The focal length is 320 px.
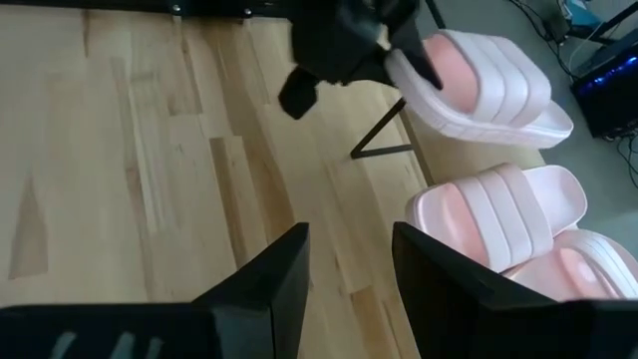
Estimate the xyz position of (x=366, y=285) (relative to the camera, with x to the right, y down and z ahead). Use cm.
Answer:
(5.7, 14.5, 44.1)

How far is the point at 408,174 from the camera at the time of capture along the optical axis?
0.538 meters

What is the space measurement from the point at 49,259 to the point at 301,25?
0.351m

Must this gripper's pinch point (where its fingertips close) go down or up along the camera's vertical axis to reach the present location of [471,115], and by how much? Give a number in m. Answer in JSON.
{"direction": "up", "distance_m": 0.068}

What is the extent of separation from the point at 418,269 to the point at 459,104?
0.201 m

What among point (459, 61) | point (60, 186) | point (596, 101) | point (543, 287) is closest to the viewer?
point (459, 61)

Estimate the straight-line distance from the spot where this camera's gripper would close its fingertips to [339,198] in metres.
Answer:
0.368

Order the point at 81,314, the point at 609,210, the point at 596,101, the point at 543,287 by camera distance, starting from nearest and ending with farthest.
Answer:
the point at 81,314, the point at 543,287, the point at 609,210, the point at 596,101

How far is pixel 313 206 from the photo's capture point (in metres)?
0.458

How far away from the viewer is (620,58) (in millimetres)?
2258

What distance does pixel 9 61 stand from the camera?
1.288 ft

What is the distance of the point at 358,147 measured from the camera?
50.2cm

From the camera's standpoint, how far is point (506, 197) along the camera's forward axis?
298 mm

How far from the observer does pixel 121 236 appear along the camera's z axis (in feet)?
1.191

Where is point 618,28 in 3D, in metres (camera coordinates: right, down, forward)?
(2.356, -1.215, 2.564)

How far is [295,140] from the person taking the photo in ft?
1.604

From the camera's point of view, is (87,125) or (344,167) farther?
(344,167)

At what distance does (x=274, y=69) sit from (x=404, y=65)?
0.326 meters

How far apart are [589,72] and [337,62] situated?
3.056m

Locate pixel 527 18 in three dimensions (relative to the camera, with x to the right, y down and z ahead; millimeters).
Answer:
(1721, -1369, 2703)

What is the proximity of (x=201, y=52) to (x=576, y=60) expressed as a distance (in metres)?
3.187

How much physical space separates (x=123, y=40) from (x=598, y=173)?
9.211ft

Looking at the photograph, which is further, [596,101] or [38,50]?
[596,101]

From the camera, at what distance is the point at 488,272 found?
0.069m

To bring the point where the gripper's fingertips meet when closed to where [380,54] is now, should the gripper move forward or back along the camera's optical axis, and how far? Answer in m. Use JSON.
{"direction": "forward", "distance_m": 0.140}

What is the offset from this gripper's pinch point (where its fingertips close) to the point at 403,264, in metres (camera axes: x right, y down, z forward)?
(0.012, 0.006, -0.015)

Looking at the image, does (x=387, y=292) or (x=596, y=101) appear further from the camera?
(x=596, y=101)
